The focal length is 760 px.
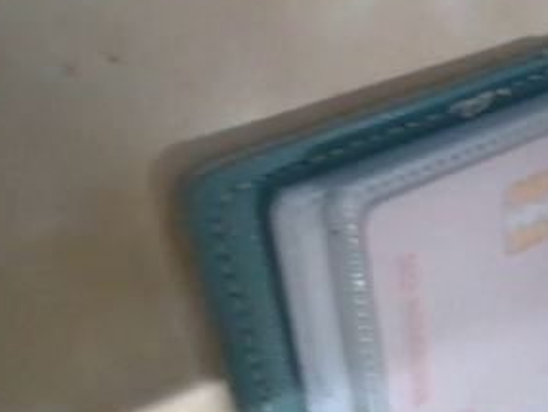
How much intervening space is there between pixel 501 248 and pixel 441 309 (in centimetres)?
1.2

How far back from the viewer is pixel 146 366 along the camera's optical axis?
0.334 ft

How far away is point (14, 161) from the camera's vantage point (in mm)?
85

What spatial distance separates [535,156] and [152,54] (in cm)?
5.3

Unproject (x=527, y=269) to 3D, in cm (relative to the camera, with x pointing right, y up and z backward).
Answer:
(3.8, -0.9, -11.0)

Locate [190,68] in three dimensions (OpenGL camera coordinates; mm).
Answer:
(-9, 16, -89)

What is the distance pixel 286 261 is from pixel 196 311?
0.015 metres

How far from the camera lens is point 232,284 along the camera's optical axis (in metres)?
0.097

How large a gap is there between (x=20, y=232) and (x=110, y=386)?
0.025m

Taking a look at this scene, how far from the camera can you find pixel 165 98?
8.9 centimetres

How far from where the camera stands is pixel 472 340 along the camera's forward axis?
0.110 m

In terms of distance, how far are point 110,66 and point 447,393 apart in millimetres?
68

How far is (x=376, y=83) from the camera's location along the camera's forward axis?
100 mm

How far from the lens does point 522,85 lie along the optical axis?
4.11 inches

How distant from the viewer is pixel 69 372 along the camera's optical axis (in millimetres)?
97

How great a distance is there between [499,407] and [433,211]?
0.137ft

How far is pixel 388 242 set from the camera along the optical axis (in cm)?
9.6

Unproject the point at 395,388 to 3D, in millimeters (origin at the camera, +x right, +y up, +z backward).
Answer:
(18, -26, -107)
